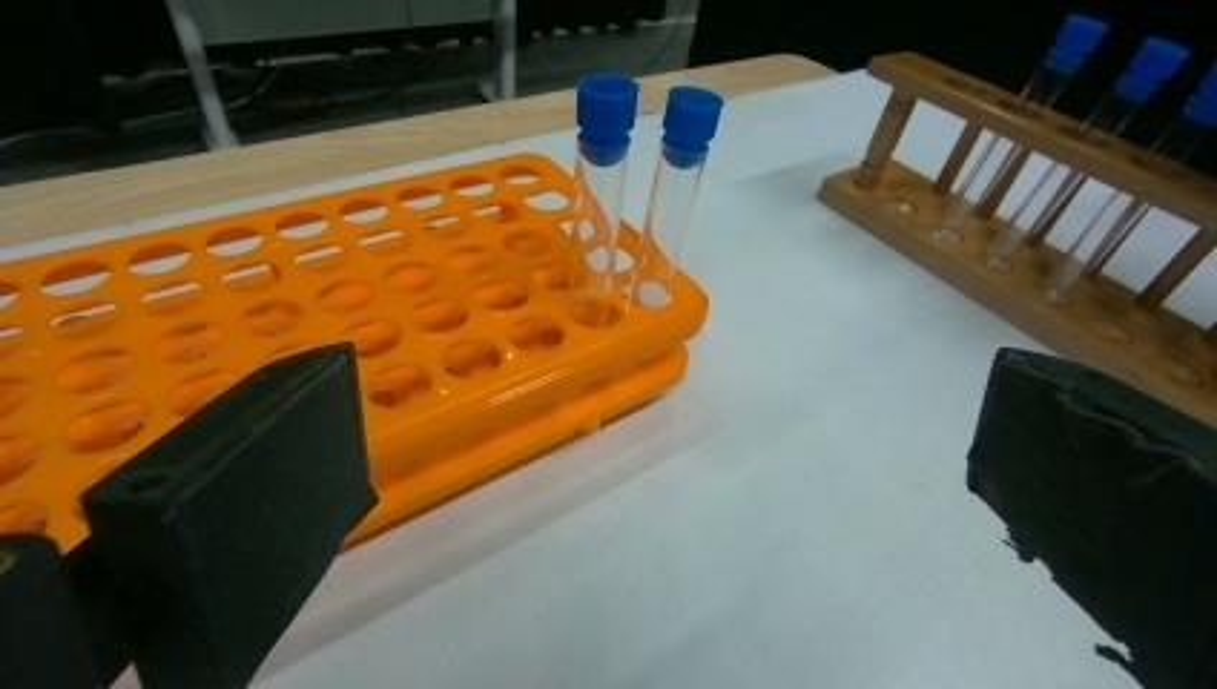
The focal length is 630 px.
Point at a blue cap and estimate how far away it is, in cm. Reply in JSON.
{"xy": [607, 101], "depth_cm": 15.6}
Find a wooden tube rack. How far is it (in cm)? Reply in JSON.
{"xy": [1112, 328], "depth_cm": 29.5}
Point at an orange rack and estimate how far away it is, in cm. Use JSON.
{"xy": [411, 265], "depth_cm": 21.8}
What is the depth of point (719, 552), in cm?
20.3
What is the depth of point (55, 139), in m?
1.47
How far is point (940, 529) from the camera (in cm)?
21.9
